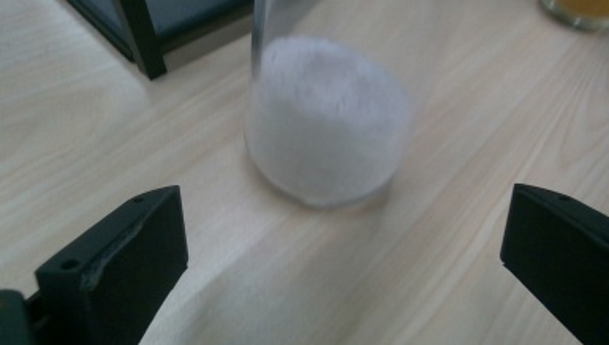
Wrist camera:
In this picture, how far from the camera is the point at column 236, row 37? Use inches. I'd say 8.1 inches.
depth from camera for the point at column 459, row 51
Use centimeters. Depth: 22.4 centimeters.
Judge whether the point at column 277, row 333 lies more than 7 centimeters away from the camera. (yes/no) Yes.
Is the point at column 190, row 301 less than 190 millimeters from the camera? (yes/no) Yes.
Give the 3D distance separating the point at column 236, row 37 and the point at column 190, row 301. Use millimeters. It's about 151 millimeters.
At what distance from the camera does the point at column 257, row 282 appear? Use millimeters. About 128 millimeters from the camera.
